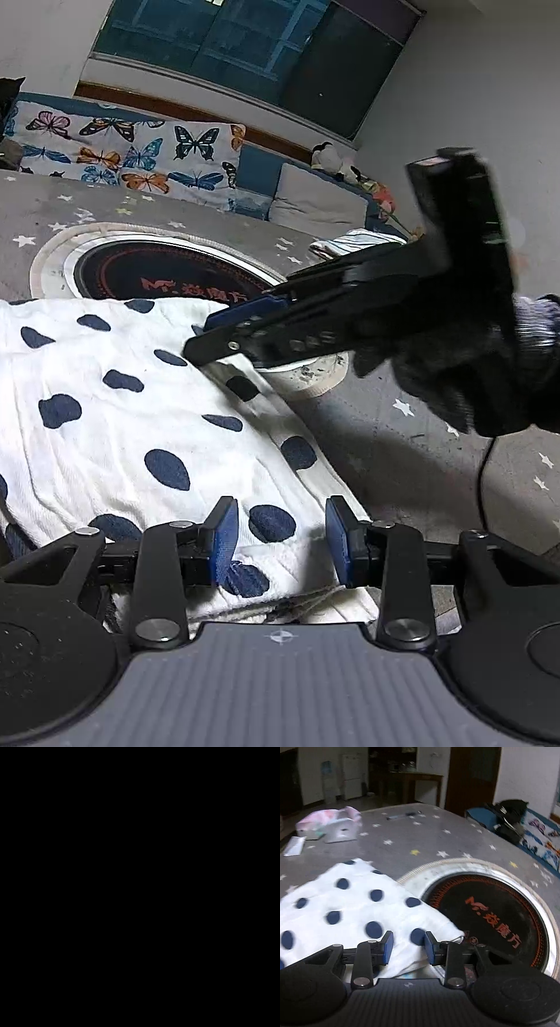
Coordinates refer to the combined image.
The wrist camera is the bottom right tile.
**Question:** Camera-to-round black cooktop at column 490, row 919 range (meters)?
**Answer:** ~0.227 m

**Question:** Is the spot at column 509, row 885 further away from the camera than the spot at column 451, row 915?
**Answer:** yes

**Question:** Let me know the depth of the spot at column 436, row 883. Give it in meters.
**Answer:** ~0.272 m

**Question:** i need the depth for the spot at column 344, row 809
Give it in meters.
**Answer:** ~0.367 m

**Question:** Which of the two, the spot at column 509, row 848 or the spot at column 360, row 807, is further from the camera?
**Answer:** the spot at column 360, row 807

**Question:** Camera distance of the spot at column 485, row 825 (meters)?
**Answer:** ~1.229 m

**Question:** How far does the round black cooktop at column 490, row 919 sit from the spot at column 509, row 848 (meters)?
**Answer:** ~0.304 m

